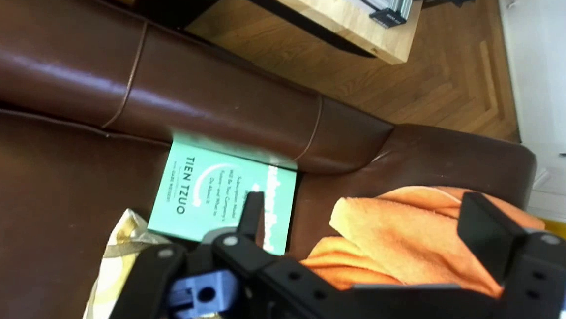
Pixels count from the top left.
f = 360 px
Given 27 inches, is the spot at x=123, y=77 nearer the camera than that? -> yes
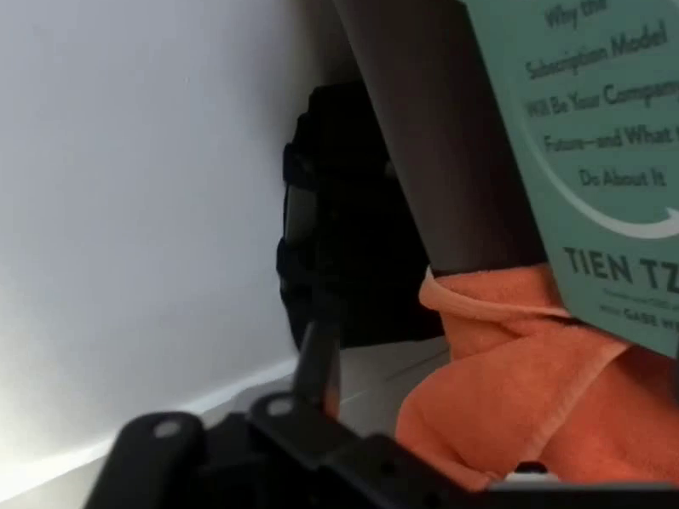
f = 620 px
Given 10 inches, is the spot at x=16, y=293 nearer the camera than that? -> no
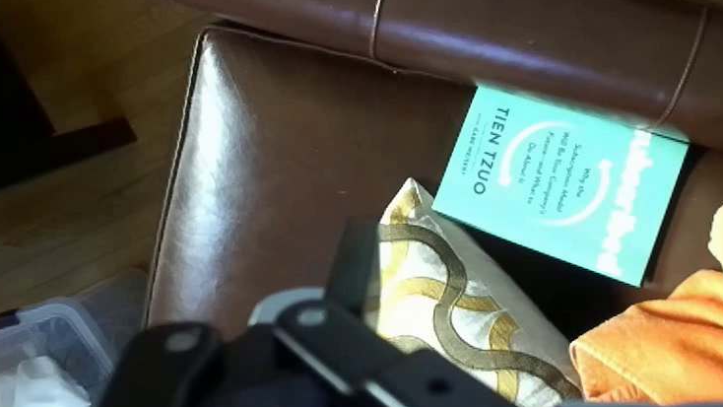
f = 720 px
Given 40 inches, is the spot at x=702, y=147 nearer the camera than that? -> yes
